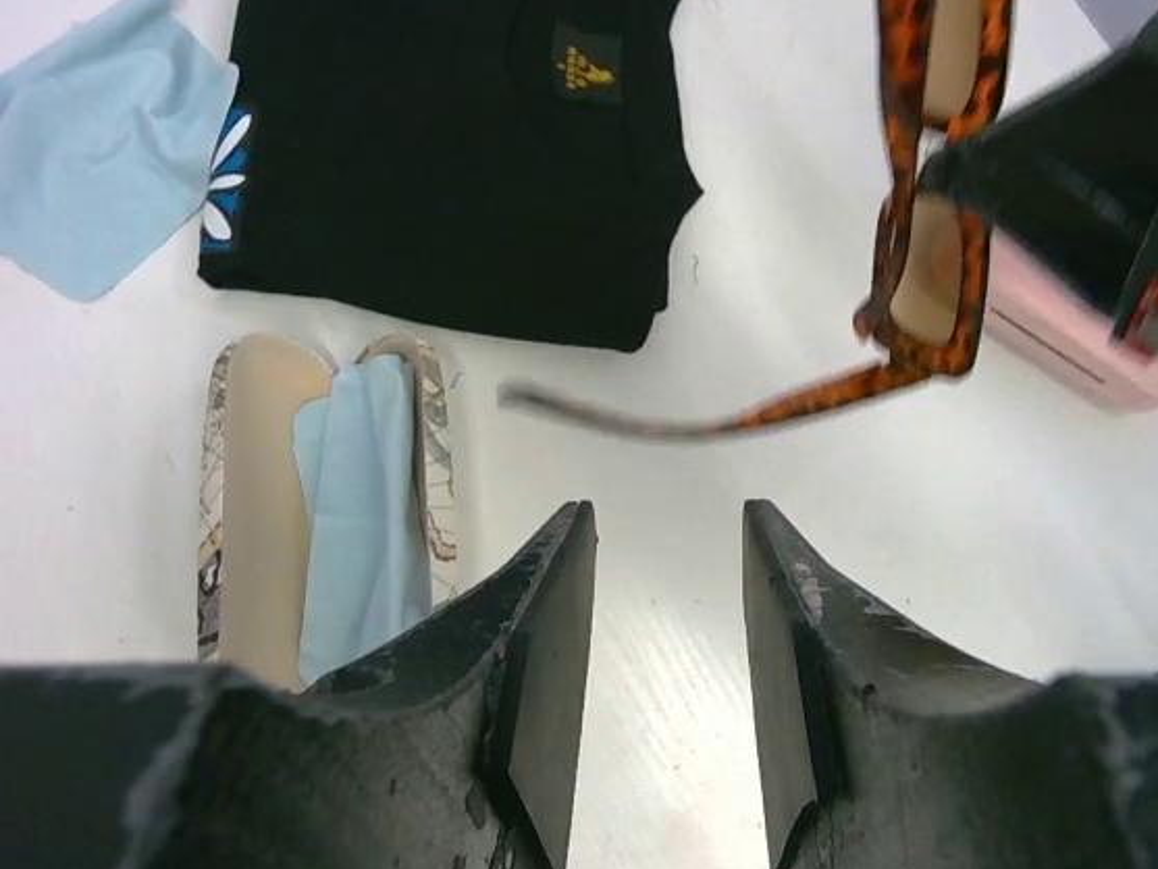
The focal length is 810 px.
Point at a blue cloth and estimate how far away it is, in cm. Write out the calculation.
Pixel: (113, 113)
Opposite edges: (37, 55), (172, 231)
Span in pixels = sqrt((172 - 37)^2 + (231 - 55)^2) = 222 px
Real span: about 10.1 cm
Depth = focal length * real span / span in pixels = 810 * 10.1 / 222 = 36.9 cm
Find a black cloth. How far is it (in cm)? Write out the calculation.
Pixel: (468, 165)
Opposite edges: (243, 75), (680, 141)
Span in pixels = sqrt((680 - 243)^2 + (141 - 75)^2) = 442 px
Real span: about 20.9 cm
Depth = focal length * real span / span in pixels = 810 * 20.9 / 442 = 38.3 cm
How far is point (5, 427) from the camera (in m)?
0.325
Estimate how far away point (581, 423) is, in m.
0.384
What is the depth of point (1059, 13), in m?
0.553
